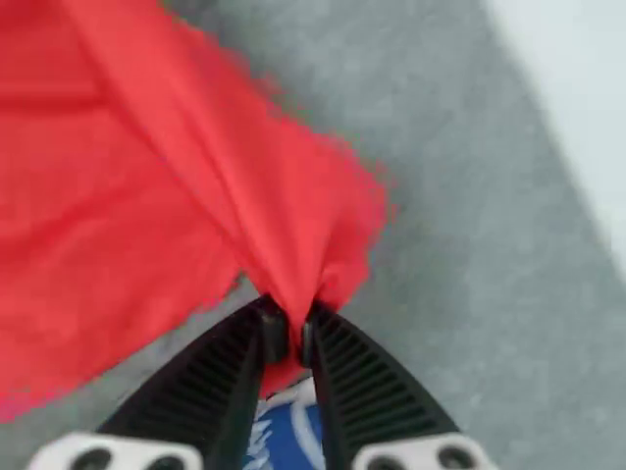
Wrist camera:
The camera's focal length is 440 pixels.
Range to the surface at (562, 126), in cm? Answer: 32.6 cm
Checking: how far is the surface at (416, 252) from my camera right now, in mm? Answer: 303 mm
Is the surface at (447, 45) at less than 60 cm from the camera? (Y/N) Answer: Y
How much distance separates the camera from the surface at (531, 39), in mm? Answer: 295 mm
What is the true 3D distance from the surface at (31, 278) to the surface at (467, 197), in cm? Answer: 26.7 cm
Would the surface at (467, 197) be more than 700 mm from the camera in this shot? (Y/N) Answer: N
